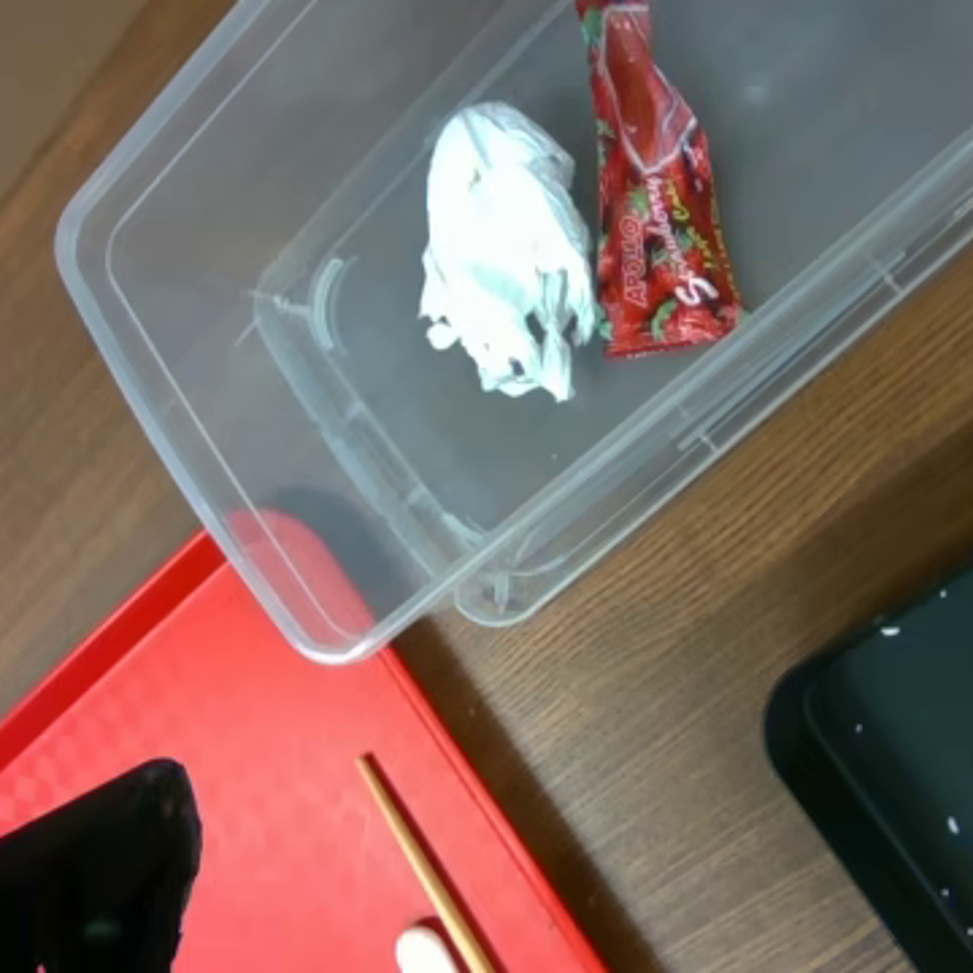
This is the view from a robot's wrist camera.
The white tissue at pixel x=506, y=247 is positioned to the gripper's left.
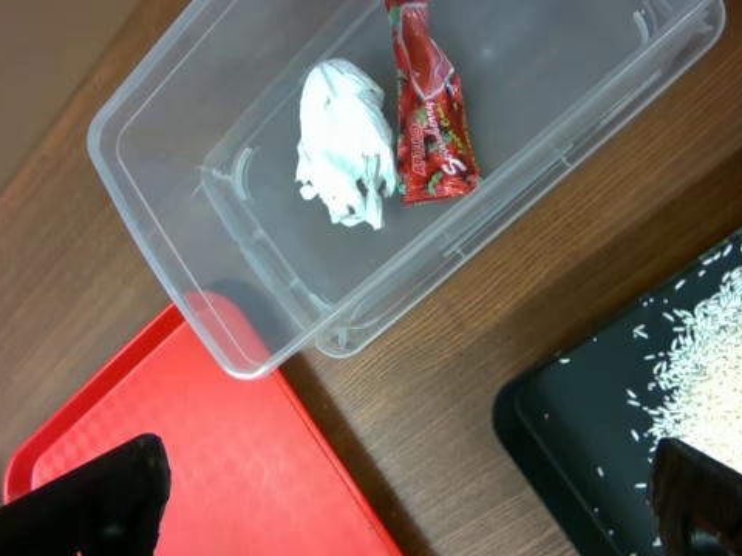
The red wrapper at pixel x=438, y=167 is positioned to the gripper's right.
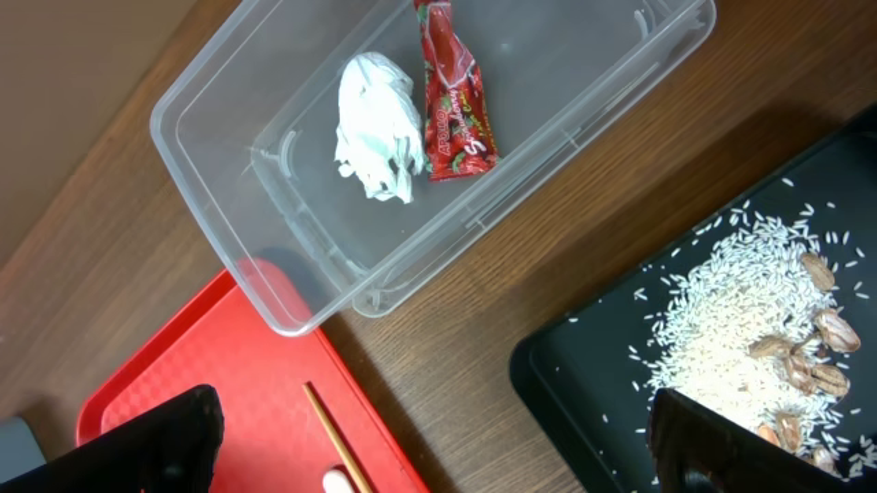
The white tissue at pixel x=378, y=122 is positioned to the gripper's left.
